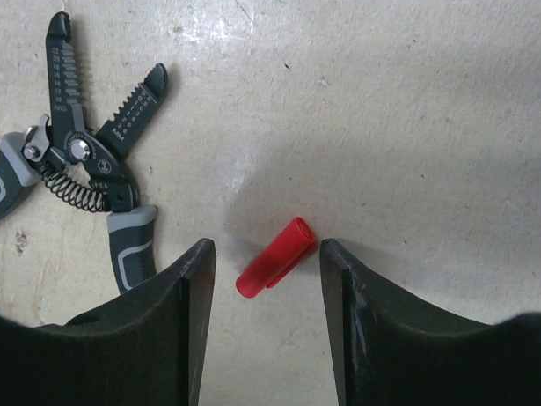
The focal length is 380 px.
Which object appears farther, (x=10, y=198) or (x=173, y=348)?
(x=10, y=198)

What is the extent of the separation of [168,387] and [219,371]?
124mm

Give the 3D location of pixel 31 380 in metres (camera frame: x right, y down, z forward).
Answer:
(-0.026, 0.019, 0.041)

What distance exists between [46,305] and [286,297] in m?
0.136

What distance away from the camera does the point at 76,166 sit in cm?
16.5

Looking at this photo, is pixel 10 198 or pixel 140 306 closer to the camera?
pixel 140 306

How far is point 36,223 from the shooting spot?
0.610ft

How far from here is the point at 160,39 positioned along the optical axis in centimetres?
13.9

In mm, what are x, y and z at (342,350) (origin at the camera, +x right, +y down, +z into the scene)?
(20, 41, 105)

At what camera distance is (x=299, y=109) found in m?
0.137

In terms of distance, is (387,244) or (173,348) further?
(387,244)

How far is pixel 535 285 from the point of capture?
0.464ft

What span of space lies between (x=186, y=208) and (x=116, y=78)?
0.058 metres

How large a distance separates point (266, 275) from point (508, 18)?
0.120 meters

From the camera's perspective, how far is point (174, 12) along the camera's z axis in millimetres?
134

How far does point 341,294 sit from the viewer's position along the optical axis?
0.105 m

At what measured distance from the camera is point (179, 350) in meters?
0.091
